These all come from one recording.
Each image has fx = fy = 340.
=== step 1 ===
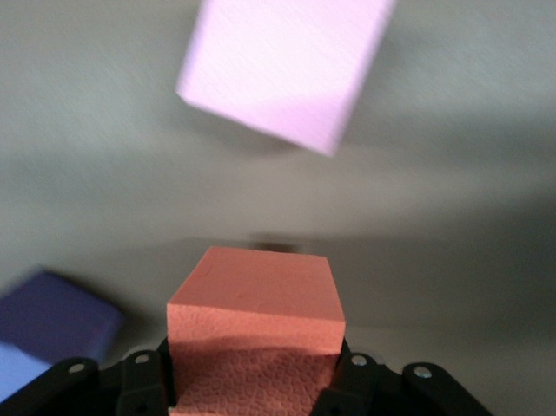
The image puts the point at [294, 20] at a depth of 12 cm.
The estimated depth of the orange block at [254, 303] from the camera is 12 cm.
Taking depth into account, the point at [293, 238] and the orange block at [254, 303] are 8 cm apart.
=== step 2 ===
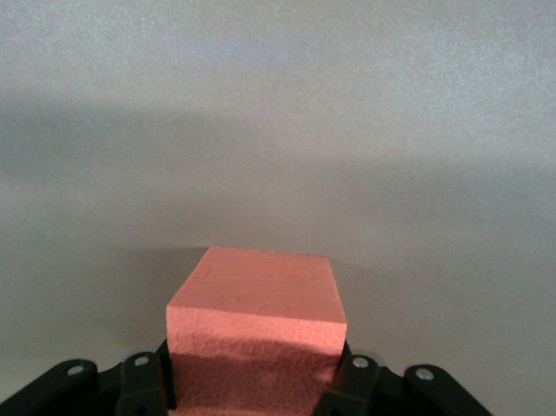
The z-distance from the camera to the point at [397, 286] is 17 cm.
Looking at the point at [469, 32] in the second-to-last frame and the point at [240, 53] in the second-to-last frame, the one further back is the point at [469, 32] in the second-to-last frame.
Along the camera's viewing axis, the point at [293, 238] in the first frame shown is 20 cm out.
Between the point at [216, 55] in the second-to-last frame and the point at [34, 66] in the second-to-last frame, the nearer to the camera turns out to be the point at [216, 55] in the second-to-last frame.
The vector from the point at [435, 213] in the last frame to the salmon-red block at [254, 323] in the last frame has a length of 10 cm.
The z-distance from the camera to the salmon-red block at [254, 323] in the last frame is 11 cm.
